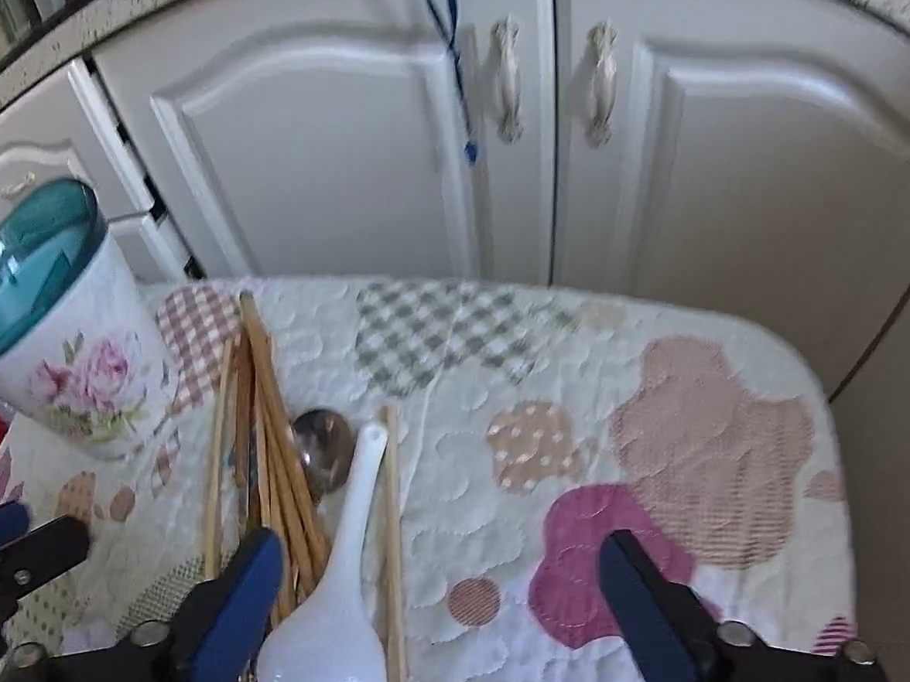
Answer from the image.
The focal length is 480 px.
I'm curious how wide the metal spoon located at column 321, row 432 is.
1.1 inches.
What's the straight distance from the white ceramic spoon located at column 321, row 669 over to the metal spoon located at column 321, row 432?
4.3 inches.
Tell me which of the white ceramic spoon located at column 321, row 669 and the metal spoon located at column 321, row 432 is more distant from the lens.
The metal spoon.
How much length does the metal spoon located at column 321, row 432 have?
1.6 inches.
